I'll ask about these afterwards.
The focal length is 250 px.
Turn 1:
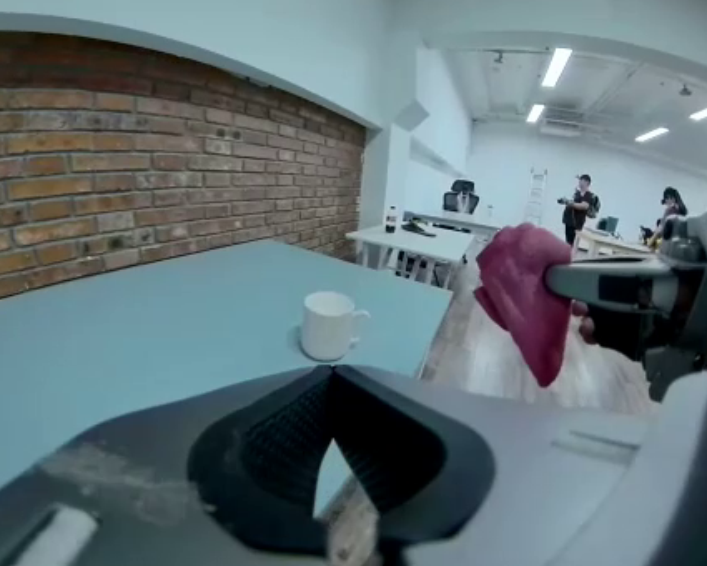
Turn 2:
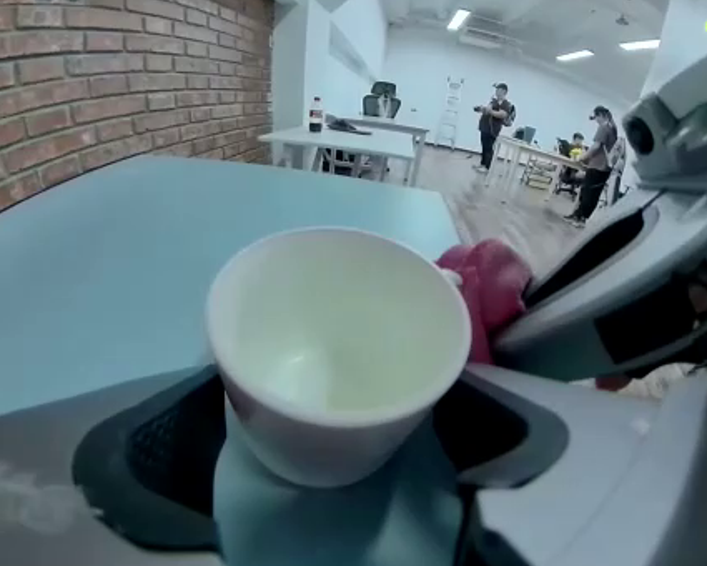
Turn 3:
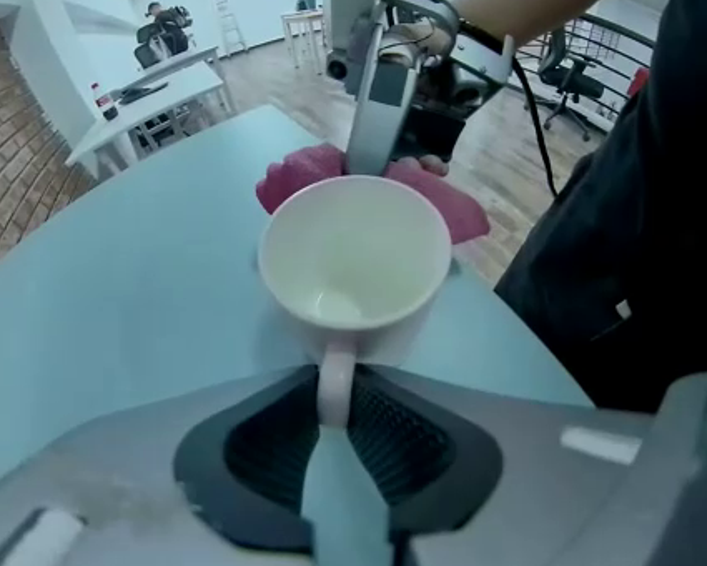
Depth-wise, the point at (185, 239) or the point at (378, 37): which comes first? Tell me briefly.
The point at (378, 37) is closest.

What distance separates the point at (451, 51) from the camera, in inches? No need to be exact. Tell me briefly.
Approximately 5 inches.

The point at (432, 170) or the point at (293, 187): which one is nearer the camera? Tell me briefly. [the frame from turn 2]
the point at (293, 187)

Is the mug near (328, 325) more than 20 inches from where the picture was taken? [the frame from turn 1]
nope

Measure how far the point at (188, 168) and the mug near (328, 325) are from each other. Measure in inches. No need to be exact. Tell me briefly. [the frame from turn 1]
Best guess: 28 inches.

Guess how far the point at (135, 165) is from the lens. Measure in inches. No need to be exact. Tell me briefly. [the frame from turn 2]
The depth is 17 inches.

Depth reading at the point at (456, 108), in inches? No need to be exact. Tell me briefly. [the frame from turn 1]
Roughly 129 inches.

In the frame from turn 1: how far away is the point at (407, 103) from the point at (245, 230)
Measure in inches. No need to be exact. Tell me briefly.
About 50 inches, straight-line.

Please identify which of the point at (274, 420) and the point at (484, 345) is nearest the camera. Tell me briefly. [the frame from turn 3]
It's the point at (274, 420).

